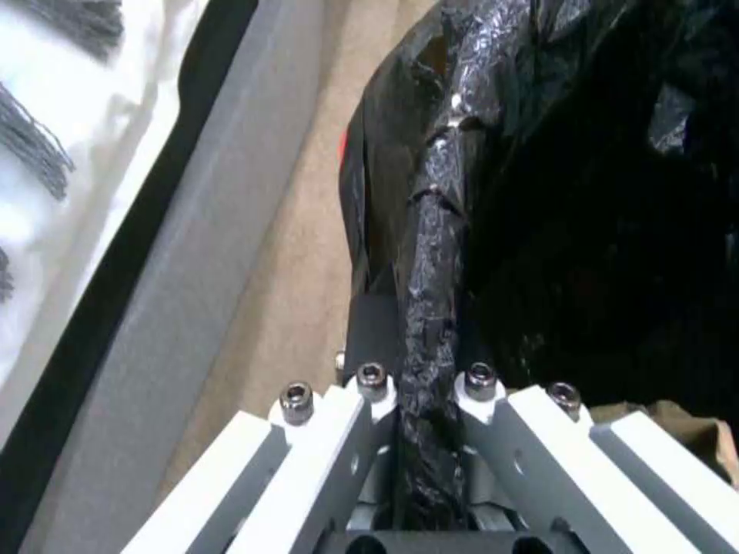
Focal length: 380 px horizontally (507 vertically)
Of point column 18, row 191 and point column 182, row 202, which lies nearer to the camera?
Point column 18, row 191
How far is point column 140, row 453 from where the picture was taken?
Roughly 17.1 inches
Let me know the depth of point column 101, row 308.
Roughly 13.5 inches
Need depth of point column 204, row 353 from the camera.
Roughly 20.3 inches
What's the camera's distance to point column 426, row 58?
Roughly 4.8 inches
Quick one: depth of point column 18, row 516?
Roughly 11.3 inches
